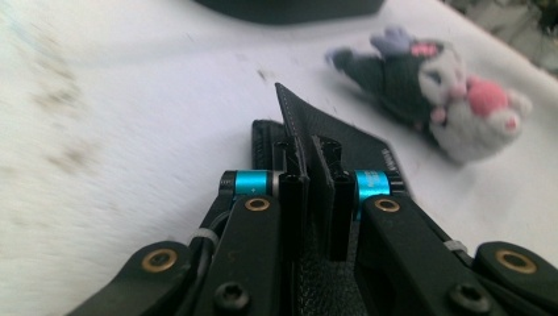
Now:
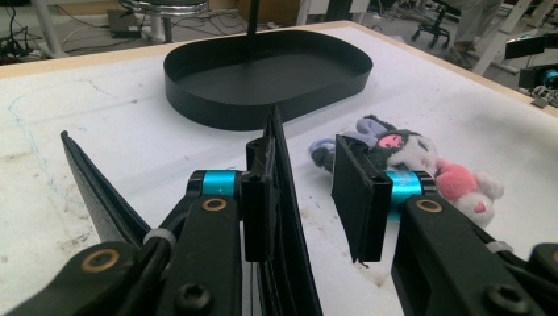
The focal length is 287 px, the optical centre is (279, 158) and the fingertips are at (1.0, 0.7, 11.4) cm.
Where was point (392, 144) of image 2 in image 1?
[425, 52]
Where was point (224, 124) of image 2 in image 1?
[234, 10]
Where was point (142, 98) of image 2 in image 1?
out of view
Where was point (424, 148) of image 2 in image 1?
[457, 59]
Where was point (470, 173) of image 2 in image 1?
[502, 91]
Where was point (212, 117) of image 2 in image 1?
[222, 3]
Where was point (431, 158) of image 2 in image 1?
[463, 72]
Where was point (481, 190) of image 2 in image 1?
[512, 108]
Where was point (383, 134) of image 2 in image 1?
[414, 41]
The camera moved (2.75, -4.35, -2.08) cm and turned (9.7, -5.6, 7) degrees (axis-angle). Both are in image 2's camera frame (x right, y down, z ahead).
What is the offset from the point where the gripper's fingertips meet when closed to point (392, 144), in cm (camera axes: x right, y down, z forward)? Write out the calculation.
In image 1: (425, 52)
Lens distortion: small
Without the rotation = (425, 52) rotated by (-9.7, 5.6, -7) degrees = (442, 82)
Parallax in y = 82 - 144 = -62 px
Pixels from centre = 82 - 158 = -76 px
Depth = (focal length * move down - pixels from centre * move ahead) / parallax = (287 * (-4.35) - (-76) * (-2.08)) / (-62) = (-1248.45 - 158.08) / (-62) = -1406.53 / (-62) = 22.7 cm
Right of the camera = (x - centre x) * depth / focal length = (392 - 279) * 22.7 / 287 = 8.9 cm
Down from the camera = (y - centre y) * depth / focal length = (144 - 158) * 22.7 / 287 = -1.1 cm
From the fingertips = (right, down, depth) - fingertips = (8.9, -1.1, 22.7) - (1.0, 0.7, 11.4) = (7.9, -1.8, 11.3) cm
Between the fingers? no
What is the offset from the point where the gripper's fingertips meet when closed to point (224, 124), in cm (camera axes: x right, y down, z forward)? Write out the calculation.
In image 1: (234, 10)
Lens distortion: small
Without the rotation = (234, 10) rotated by (-9.7, 5.6, -7) degrees = (251, 73)
Parallax in y = 73 - 124 = -51 px
Pixels from centre = 73 - 158 = -85 px
Depth = (focal length * move down - pixels from centre * move ahead) / parallax = (287 * (-4.35) - (-85) * (-2.08)) / (-51) = (-1248.45 - 176.8) / (-51) = -1425.25 / (-51) = 27.9 cm
Right of the camera = (x - centre x) * depth / focal length = (224 - 279) * 27.9 / 287 = -5.3 cm
Down from the camera = (y - centre y) * depth / focal length = (124 - 158) * 27.9 / 287 = -3.3 cm
From the fingertips = (right, down, depth) - fingertips = (-5.3, -3.3, 27.9) - (1.0, 0.7, 11.4) = (-6.3, -4.0, 16.5) cm
Between the fingers? no
